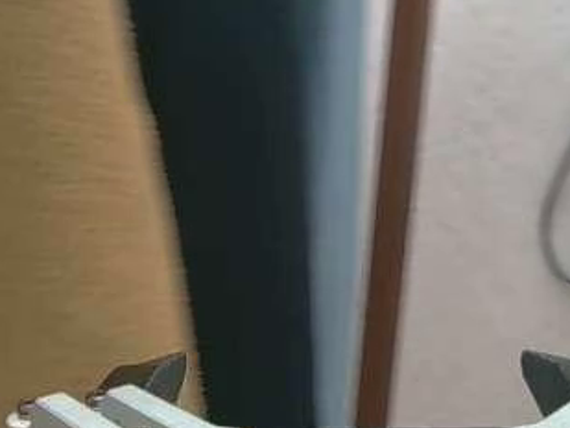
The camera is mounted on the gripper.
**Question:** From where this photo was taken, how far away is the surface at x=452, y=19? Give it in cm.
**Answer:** It's 155.9cm away.

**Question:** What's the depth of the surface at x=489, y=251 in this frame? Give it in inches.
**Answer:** I'd say 62.7in.

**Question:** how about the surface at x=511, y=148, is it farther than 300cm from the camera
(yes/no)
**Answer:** no

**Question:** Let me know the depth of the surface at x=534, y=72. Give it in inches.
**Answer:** It's about 58.9in away.

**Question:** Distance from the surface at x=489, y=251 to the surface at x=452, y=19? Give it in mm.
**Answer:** That's roughly 516mm.

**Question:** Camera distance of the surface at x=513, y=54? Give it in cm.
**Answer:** Maybe 150.9cm.

